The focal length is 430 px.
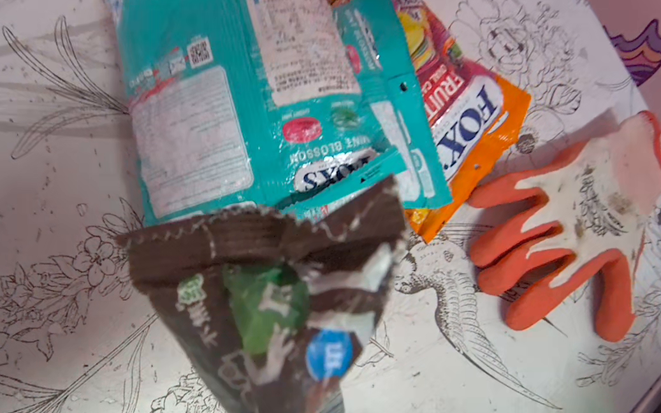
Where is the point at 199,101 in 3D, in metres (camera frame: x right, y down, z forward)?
(-0.066, -0.049, 0.205)

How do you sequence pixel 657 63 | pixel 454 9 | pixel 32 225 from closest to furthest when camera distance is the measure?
pixel 32 225 < pixel 454 9 < pixel 657 63

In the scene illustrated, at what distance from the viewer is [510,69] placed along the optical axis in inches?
15.11

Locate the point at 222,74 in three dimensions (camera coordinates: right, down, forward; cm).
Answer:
(-5.5, -6.1, 20.6)

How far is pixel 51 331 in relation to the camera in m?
0.198

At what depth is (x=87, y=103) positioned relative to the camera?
229 mm

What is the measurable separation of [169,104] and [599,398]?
13.83 inches

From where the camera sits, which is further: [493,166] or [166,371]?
[493,166]

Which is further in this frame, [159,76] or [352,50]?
[352,50]

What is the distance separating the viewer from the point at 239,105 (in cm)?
20.4

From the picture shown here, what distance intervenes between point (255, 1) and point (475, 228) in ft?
0.700

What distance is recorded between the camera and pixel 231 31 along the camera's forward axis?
0.686 ft

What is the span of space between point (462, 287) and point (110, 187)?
0.235m

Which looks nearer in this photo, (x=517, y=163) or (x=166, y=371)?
(x=166, y=371)

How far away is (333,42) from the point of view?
22.3cm

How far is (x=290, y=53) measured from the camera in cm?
21.0

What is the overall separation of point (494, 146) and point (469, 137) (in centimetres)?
3.0

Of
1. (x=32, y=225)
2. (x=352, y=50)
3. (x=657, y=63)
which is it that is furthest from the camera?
(x=657, y=63)

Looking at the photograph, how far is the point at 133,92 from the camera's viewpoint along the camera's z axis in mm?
216

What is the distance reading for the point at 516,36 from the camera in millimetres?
397

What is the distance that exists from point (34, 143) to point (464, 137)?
26.0cm

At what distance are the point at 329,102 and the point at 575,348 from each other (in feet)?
0.866

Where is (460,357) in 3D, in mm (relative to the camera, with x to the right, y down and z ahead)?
(83, 93, 296)
